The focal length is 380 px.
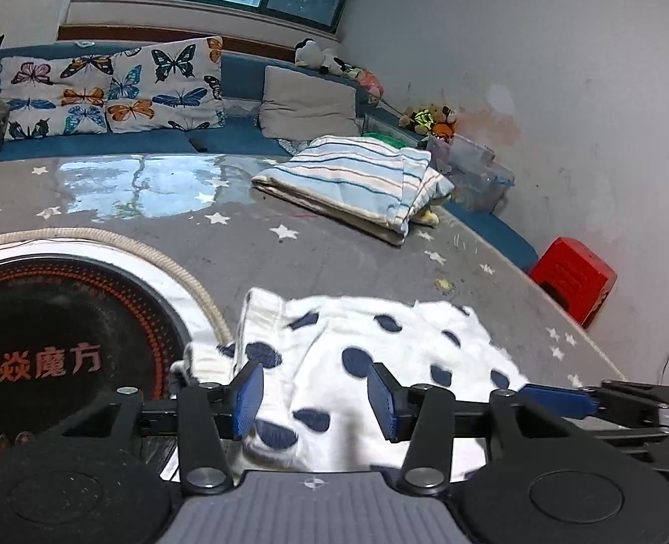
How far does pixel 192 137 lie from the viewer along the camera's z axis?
150.4 centimetres

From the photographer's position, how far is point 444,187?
516 millimetres

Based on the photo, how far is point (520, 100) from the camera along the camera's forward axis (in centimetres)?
157.6

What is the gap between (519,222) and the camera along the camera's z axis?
1.705 m

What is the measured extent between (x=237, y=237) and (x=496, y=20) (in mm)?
2056

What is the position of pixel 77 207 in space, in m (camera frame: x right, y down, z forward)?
(-0.253, -0.065, 0.303)

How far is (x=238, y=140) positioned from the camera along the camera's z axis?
5.334ft

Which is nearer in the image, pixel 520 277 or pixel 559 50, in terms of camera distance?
pixel 520 277

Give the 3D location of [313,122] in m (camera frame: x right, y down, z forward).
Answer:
(-0.108, -0.813, 1.928)

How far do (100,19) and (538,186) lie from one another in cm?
265.0

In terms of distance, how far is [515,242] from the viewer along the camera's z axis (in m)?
1.609

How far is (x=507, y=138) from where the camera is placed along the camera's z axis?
1.688 meters

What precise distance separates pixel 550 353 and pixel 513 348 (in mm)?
64

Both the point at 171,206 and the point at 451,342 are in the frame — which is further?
the point at 171,206

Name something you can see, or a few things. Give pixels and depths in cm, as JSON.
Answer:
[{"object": "red plastic stool", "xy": [572, 278], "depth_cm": 121.9}]

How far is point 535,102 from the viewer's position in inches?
59.54

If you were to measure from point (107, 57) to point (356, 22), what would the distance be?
6.346 feet

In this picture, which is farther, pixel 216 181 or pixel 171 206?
pixel 216 181
